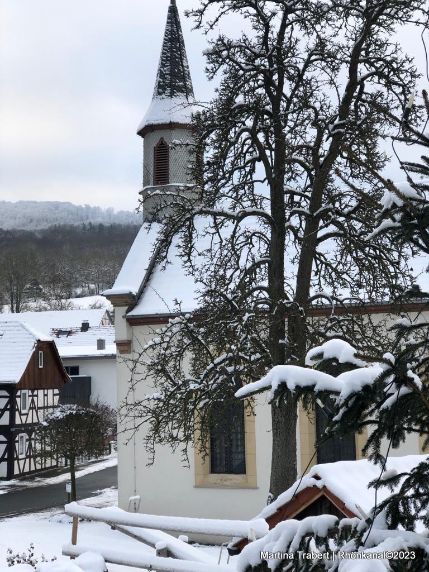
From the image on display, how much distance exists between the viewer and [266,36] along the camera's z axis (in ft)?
28.0

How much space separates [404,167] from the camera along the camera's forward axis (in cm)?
292

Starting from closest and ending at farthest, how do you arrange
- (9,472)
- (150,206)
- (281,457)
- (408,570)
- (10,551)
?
(408,570) < (281,457) < (10,551) < (150,206) < (9,472)

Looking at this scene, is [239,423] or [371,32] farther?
[239,423]

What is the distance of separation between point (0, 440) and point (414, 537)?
26.2 metres

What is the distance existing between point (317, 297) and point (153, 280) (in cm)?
761

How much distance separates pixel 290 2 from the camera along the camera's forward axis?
8391 mm

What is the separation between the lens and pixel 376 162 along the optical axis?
8.55 meters

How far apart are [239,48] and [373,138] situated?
90.6 inches

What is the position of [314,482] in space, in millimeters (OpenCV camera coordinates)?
(917, 1796, 5586)

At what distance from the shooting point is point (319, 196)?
869 cm

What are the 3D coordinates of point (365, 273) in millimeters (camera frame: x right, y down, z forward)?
(2511, -209, 10148)

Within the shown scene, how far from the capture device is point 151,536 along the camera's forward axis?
6656mm

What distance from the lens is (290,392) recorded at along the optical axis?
2.78 m

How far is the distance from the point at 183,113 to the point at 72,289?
60.0 m

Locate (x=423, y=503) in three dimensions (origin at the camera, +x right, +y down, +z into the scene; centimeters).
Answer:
(98, 102, 286)

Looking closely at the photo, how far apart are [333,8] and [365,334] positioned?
14.8ft

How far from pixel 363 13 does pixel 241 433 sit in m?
9.35

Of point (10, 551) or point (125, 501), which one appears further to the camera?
point (125, 501)

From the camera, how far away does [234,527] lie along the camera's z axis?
5.54 m

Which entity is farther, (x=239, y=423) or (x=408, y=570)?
(x=239, y=423)

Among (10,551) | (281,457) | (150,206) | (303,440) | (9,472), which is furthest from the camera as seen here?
(9,472)

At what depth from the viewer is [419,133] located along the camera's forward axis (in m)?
2.81
